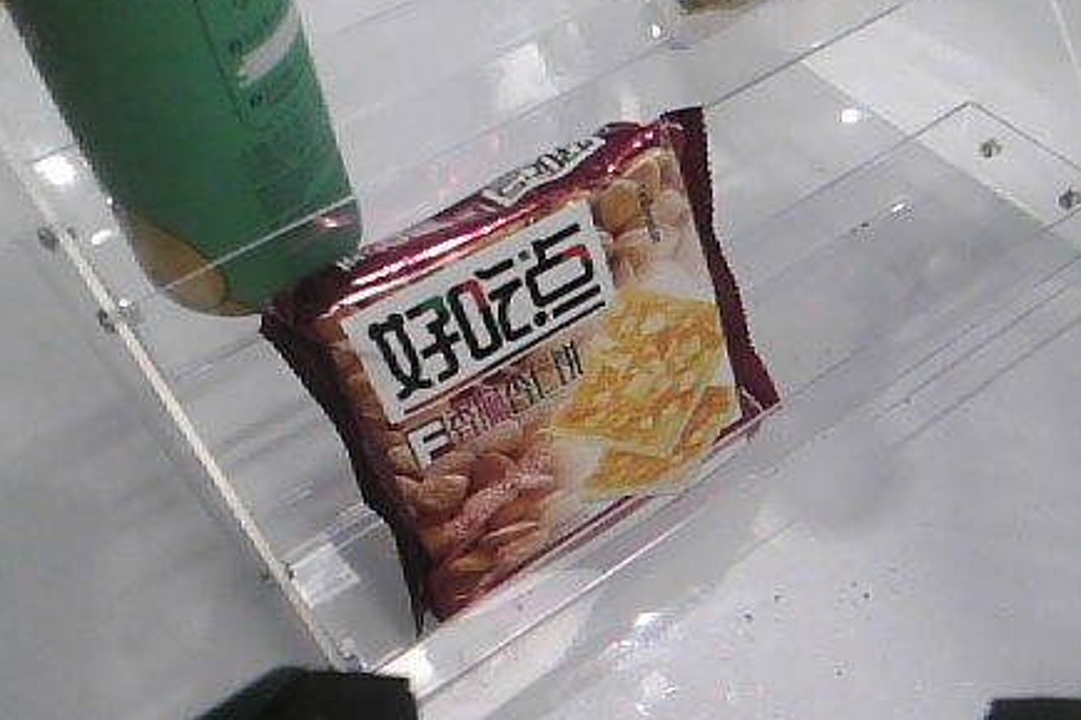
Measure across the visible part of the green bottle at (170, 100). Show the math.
Real size ≈ 6.5 cm
Opposite edges: (80, 146), (302, 34)
Size in pixels = √((302 - 80)² + (146 - 34)²) = 249 px
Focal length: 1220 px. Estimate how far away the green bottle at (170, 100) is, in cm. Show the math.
Depth = focal length × real size / size in pixels = 1220 × 6.5 / 249 = 31.8 cm
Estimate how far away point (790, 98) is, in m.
0.586
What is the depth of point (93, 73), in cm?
29.9
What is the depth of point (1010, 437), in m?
0.458
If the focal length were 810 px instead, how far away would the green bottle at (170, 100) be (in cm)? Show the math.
Depth = focal length × real size / size in pixels = 810 × 6.5 / 249 = 21.1 cm
